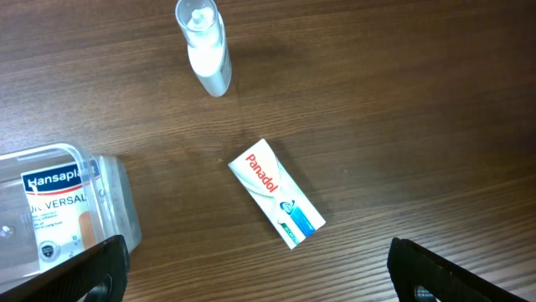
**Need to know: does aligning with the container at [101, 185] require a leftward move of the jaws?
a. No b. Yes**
b.

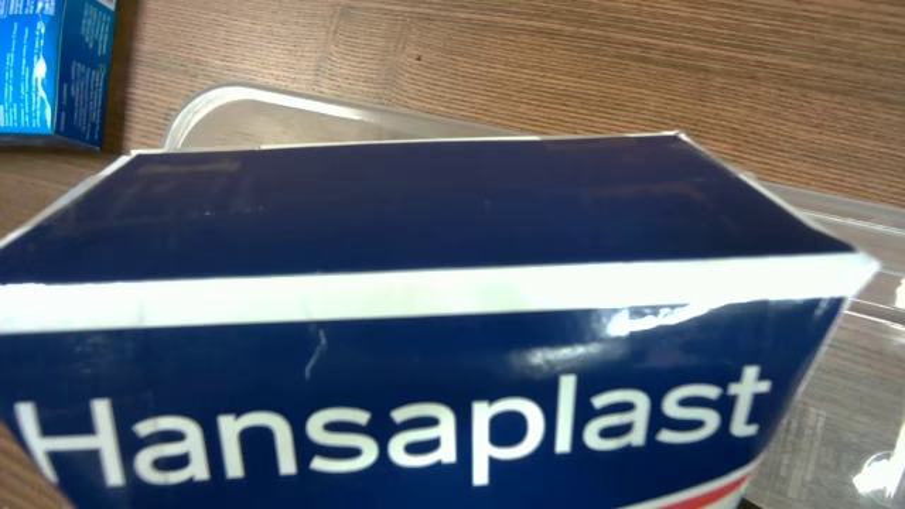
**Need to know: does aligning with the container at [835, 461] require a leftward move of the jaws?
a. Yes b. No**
b.

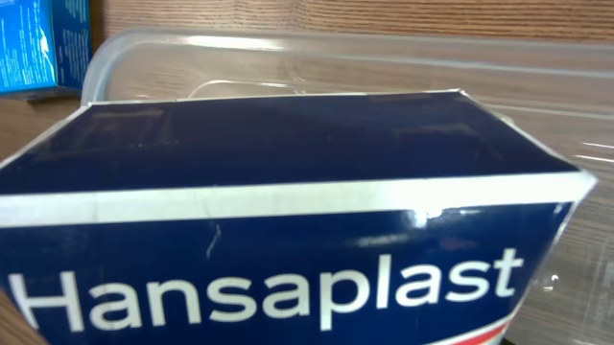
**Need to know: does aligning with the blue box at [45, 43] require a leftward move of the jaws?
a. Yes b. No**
a.

